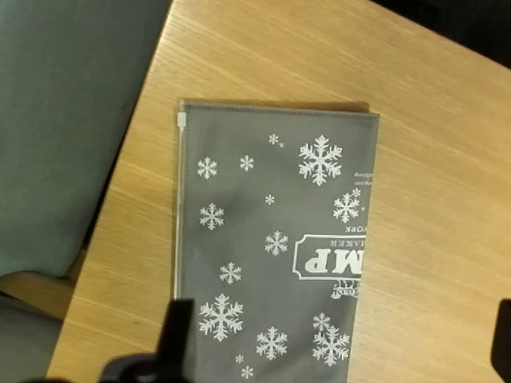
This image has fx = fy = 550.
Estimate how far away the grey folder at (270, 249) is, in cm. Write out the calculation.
Physical size: about 17.5 cm
Edges: (176, 244), (362, 255)
Size in pixels = sqrt((362 - 176)^2 + (255 - 244)^2) = 186 px
Depth = focal length * physical size / size in pixels = 550 * 17.5 / 186 = 51.7 cm
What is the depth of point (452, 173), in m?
0.532
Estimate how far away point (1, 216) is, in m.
0.750
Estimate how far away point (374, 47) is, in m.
0.482
